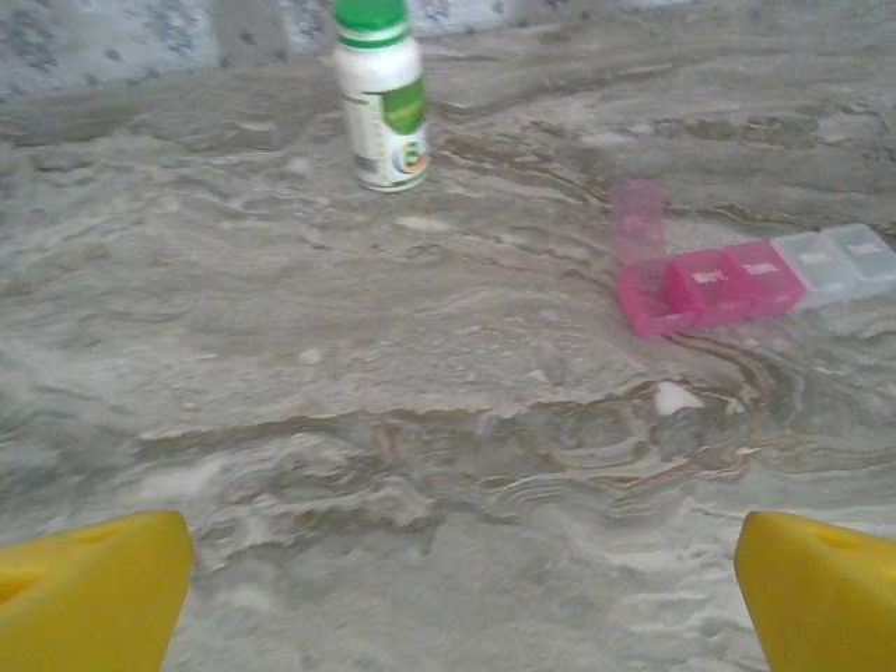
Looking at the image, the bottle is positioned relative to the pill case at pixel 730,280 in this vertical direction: up.
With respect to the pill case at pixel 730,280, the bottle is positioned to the left in the frame.
